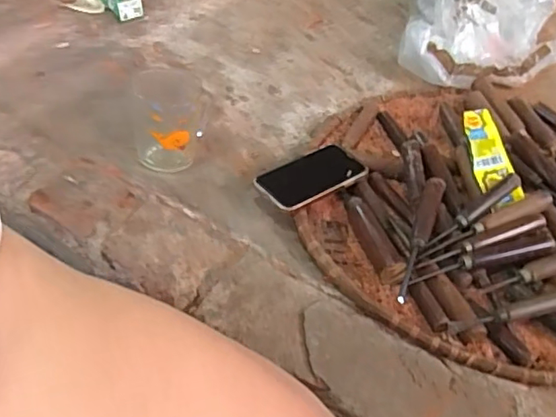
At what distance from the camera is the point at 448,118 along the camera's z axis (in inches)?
31.96

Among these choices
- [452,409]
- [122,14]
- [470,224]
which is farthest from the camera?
[122,14]

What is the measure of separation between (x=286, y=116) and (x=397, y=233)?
278 millimetres

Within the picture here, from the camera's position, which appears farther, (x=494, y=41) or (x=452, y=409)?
(x=494, y=41)

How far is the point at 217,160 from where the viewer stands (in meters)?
0.75

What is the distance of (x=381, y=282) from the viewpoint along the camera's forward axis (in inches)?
23.19

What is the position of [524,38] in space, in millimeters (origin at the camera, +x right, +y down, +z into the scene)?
(449, -303, 995)

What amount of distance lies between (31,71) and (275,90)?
1.233ft

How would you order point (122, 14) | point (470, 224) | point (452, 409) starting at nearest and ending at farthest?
point (452, 409)
point (470, 224)
point (122, 14)

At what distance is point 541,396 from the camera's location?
1.661 ft

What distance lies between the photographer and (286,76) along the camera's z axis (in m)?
0.90

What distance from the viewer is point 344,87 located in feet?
2.94

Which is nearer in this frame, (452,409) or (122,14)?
(452,409)

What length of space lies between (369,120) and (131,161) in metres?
0.35

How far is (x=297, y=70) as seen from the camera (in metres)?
0.92

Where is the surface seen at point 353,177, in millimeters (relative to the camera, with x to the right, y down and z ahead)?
(98, -38, 689)

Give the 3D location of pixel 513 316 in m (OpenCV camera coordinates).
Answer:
(0.242, 0.112, 0.535)

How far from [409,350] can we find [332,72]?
0.54m

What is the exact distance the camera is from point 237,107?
835 millimetres

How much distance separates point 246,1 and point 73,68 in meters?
0.37

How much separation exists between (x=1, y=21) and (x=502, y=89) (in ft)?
2.82

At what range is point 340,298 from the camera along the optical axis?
1.872ft
